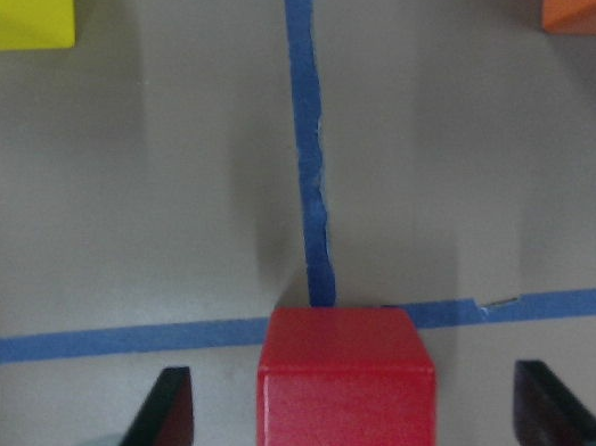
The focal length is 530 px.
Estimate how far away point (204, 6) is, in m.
0.182
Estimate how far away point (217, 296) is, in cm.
19.1
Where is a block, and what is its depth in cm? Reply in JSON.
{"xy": [347, 374], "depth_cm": 14.3}
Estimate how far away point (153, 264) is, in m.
0.190
